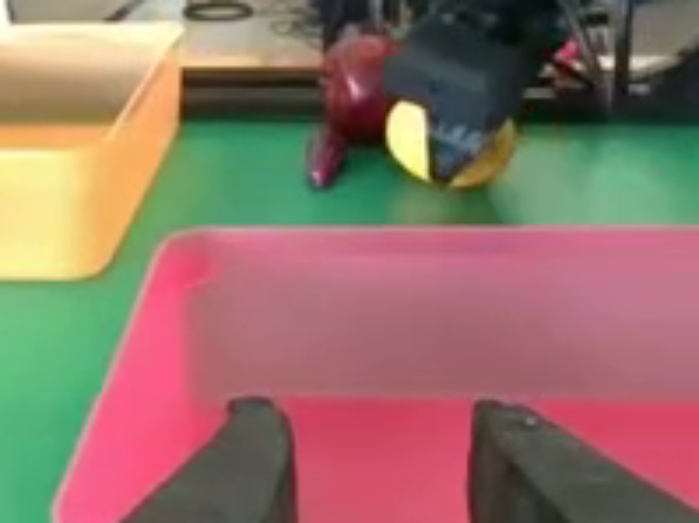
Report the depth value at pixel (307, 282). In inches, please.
16.7in
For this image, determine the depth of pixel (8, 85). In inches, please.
29.2in
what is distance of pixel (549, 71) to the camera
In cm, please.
78.7cm
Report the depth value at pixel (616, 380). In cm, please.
43.8cm
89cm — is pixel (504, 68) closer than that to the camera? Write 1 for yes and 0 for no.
1
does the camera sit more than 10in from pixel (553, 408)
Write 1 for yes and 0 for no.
1
